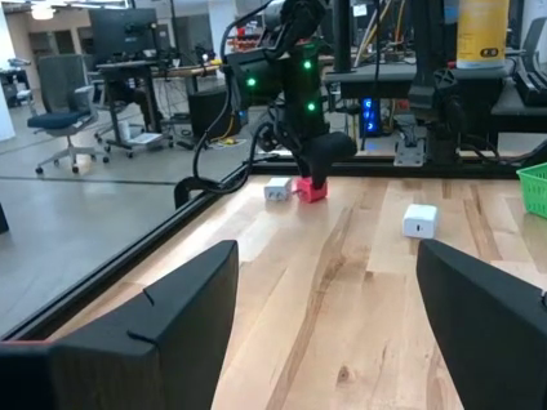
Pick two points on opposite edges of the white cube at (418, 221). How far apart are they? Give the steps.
True size: about 3.8 cm
Edge pixels: (404, 221), (436, 221)
Apparent size = 436 - 404 = 32 px
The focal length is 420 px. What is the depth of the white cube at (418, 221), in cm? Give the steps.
Distance from the camera = focal length * true size / apparent size = 420 * 3.8 / 32 = 49.9 cm
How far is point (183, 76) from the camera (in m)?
4.297
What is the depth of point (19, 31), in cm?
508.7
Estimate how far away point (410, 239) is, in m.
0.522
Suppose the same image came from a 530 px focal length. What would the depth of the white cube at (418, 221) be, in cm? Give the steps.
Distance from the camera = focal length * true size / apparent size = 530 * 3.8 / 32 = 62.9 cm
